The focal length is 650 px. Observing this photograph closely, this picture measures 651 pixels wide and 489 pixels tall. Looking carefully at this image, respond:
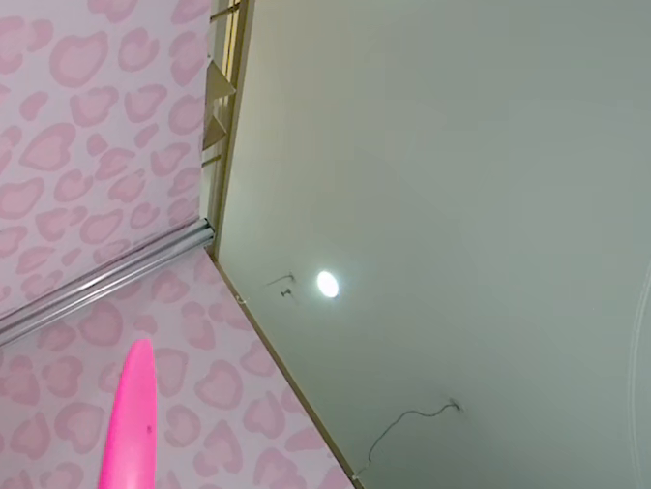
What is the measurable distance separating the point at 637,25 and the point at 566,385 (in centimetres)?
100.9

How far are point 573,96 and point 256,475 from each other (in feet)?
4.393

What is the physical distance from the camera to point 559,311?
2.227 metres

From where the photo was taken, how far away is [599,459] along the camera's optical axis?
2.336 m

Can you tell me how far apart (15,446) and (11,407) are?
57mm

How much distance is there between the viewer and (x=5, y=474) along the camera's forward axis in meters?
0.840

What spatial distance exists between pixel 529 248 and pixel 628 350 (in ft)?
1.113

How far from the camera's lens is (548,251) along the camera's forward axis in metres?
2.173

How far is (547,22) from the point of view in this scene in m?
1.894

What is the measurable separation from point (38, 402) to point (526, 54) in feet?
5.064

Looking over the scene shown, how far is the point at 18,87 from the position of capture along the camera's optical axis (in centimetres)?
63.5

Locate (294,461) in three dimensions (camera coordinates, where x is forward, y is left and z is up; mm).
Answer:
(967, 49, -292)

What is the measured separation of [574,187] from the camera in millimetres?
2031

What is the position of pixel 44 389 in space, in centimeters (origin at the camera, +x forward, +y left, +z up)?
(90.8, 41.4, -20.7)

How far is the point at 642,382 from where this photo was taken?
2.115 meters

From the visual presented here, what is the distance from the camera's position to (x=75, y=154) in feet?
2.528

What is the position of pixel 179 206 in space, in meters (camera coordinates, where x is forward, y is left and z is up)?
(1.014, 0.227, 0.056)
